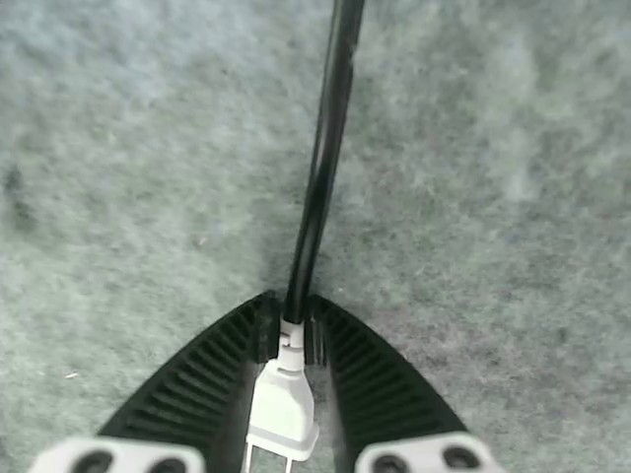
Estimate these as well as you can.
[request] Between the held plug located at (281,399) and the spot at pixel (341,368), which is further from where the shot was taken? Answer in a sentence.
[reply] Between the spot at pixel (341,368) and the held plug located at (281,399), the greater distance from the camera belongs to the held plug located at (281,399).
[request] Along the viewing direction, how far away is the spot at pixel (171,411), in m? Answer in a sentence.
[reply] The camera sees the spot at pixel (171,411) at a depth of 0.087m.
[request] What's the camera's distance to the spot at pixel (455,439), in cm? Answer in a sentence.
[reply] The depth of the spot at pixel (455,439) is 7.9cm.
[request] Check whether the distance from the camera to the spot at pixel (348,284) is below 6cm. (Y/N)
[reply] N.
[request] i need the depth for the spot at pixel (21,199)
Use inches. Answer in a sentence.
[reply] Seen from the camera, the spot at pixel (21,199) lies at a depth of 4.4in.
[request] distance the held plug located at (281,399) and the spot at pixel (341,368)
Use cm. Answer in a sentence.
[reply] The distance of the held plug located at (281,399) from the spot at pixel (341,368) is about 3.4cm.
